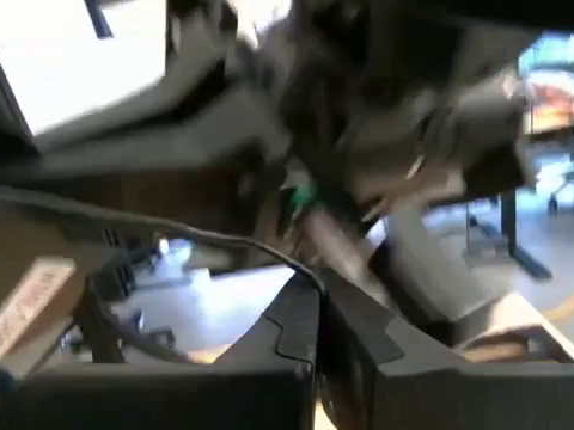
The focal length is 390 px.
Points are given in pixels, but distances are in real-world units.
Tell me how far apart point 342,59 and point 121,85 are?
9.572 feet

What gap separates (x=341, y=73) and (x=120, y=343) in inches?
25.49

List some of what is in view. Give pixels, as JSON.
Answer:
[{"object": "hair-thin dark cord", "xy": [199, 234]}]

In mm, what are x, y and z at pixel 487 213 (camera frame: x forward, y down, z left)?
(2832, -13, -1462)

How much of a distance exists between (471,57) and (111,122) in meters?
0.099

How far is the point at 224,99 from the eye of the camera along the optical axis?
107 millimetres

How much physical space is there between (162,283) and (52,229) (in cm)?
305.3

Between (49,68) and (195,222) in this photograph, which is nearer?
(195,222)

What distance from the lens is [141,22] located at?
3.002 meters

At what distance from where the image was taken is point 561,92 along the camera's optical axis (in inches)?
79.49

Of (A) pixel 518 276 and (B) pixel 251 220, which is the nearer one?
(B) pixel 251 220

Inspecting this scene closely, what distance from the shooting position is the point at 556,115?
1927 mm

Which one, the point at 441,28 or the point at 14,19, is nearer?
the point at 441,28

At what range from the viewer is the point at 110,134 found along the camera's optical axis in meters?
0.105

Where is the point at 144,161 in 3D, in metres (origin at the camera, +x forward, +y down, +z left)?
(0.100, -0.014, 0.037)

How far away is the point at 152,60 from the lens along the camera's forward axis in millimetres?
2843

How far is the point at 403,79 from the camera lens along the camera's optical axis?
110mm

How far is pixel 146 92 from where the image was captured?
0.115 metres
